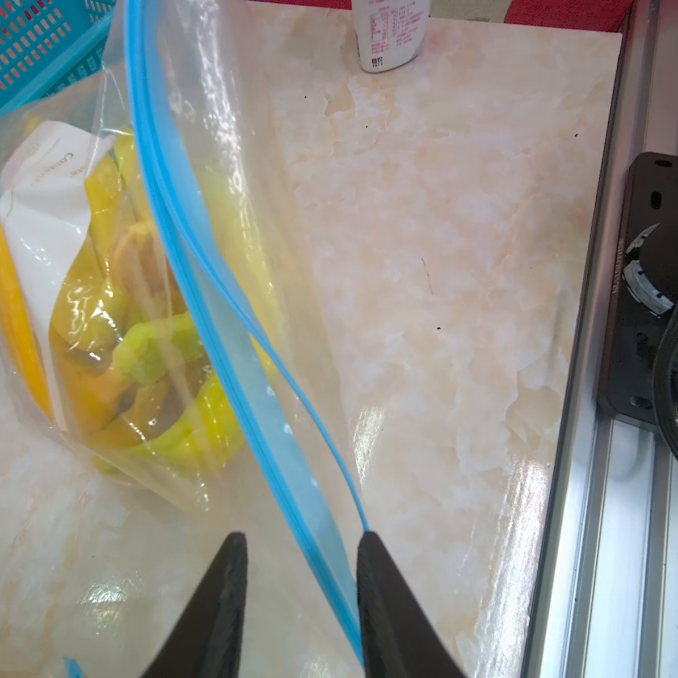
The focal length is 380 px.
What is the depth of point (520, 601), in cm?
19.9
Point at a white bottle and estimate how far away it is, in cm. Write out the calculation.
Position in the image: (399, 29)
Endpoints: (357, 36), (424, 36)
Span in pixels = 424 − 357 = 67 px
Real span ≈ 6.4 cm
Distance from the camera = focal length × real span ÷ span in pixels = 380 × 6.4 ÷ 67 = 36.3 cm
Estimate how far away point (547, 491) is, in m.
0.22
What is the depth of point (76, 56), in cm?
27.6
